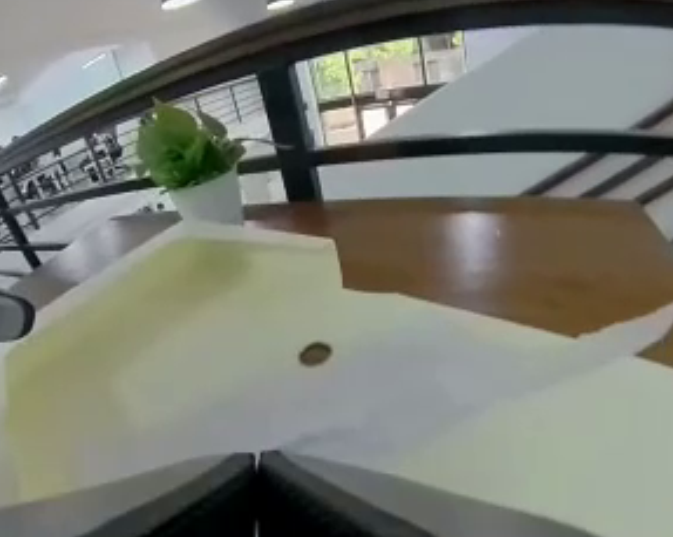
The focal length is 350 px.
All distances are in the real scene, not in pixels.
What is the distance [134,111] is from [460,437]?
79.2cm

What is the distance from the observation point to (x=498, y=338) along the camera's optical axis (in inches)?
10.33

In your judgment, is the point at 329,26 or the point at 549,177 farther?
the point at 549,177

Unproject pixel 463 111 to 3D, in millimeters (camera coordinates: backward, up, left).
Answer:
(-1836, 829, -694)

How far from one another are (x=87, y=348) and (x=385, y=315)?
0.28 meters

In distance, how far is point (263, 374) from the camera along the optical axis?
265mm

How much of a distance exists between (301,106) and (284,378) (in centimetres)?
48.3

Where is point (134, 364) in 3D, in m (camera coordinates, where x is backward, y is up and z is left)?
(-0.274, -0.086, 0.176)

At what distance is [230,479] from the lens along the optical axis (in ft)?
0.28

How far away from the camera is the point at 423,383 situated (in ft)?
0.79

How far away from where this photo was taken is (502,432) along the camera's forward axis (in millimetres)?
200

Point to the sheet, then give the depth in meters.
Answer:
[484,355], 0.251 meters

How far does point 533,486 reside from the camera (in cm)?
16.9

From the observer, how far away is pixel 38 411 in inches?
8.24

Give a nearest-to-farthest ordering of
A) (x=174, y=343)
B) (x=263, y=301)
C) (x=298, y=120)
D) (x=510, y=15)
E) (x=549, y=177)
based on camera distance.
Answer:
(x=174, y=343), (x=263, y=301), (x=510, y=15), (x=298, y=120), (x=549, y=177)

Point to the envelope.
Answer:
(134, 355)

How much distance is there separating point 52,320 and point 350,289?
0.30 metres

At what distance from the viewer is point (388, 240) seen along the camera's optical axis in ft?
1.40

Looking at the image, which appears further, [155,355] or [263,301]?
[263,301]
